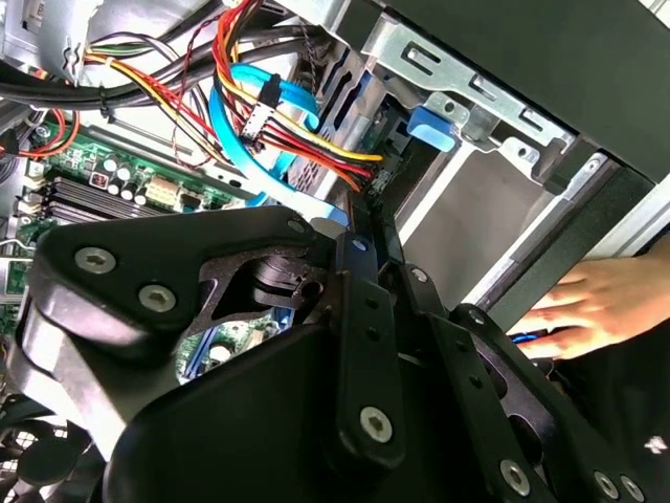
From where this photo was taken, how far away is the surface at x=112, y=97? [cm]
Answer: 22.4 centimetres
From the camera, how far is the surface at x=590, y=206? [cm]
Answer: 15.6 centimetres
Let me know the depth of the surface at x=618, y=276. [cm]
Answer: 39.7 centimetres
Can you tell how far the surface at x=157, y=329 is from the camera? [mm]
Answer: 66 millimetres
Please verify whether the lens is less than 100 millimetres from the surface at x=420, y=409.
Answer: yes
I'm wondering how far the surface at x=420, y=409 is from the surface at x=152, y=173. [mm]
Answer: 268 millimetres
